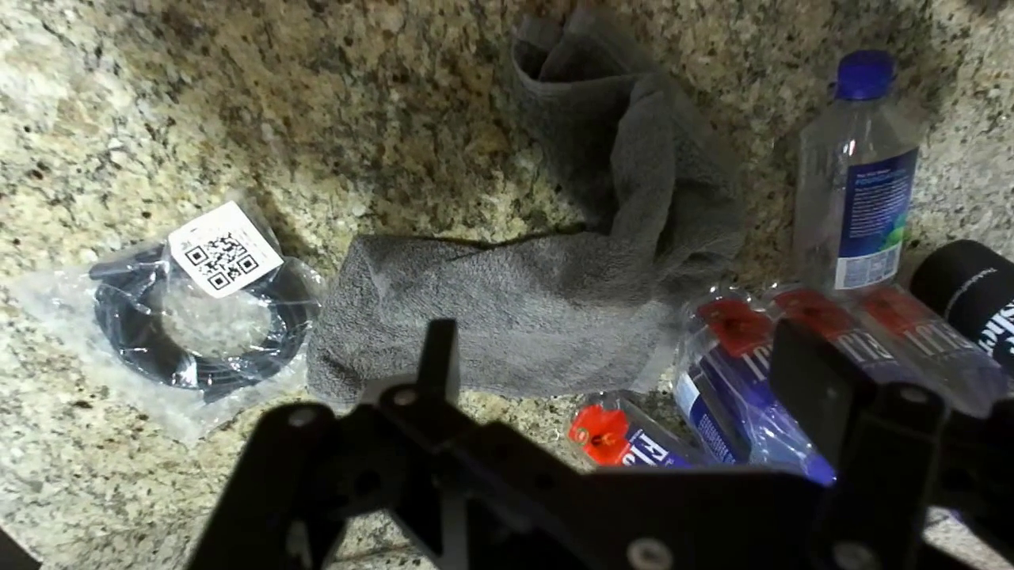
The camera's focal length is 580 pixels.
Say the depth of the speckled brown granite counter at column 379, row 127.
[A] 26.3 inches
[B] 14.7 inches
Answer: B
Say the depth of the grey cloth towel.
[A] 40.6 inches
[B] 8.0 inches
[C] 23.6 inches
[D] 13.7 inches
Answer: D
Say the depth of the blue cap.
[A] 57.3 inches
[B] 15.8 inches
[C] 30.1 inches
Answer: B
Say the depth of the square white code label.
[A] 14.4 inches
[B] 35.9 inches
[C] 22.7 inches
[D] 9.1 inches
Answer: A
I'm about to grab the square white code label. How wide is it?
[A] 2.0 inches
[B] 1.4 inches
[C] 2.9 inches
Answer: A
